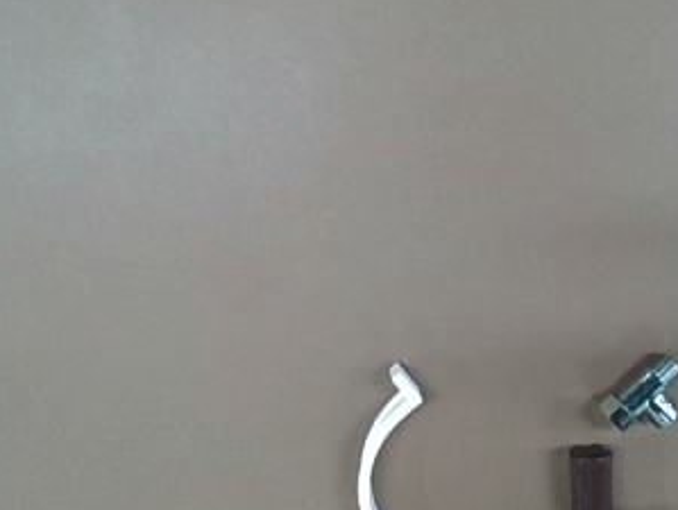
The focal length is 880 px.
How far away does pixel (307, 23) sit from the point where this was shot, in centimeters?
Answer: The depth is 57.8 cm.
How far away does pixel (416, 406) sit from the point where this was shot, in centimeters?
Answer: The depth is 60.0 cm.
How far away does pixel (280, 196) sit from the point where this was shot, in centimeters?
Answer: The depth is 59.3 cm.
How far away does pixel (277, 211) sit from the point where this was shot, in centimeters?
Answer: The depth is 59.4 cm.
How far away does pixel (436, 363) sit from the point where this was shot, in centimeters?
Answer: The depth is 59.7 cm.
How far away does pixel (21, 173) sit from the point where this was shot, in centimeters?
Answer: The depth is 60.7 cm.
